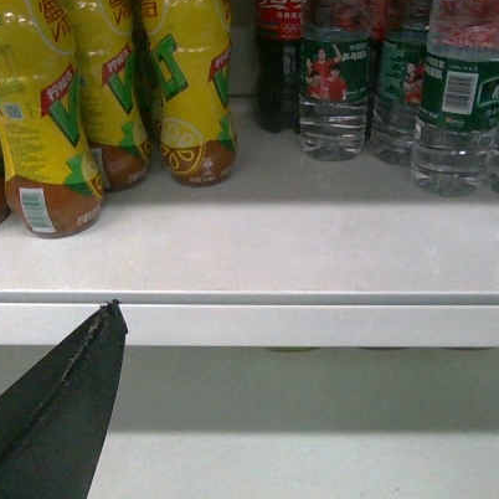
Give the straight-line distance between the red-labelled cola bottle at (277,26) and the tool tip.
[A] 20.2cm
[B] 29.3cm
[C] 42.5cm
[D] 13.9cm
C

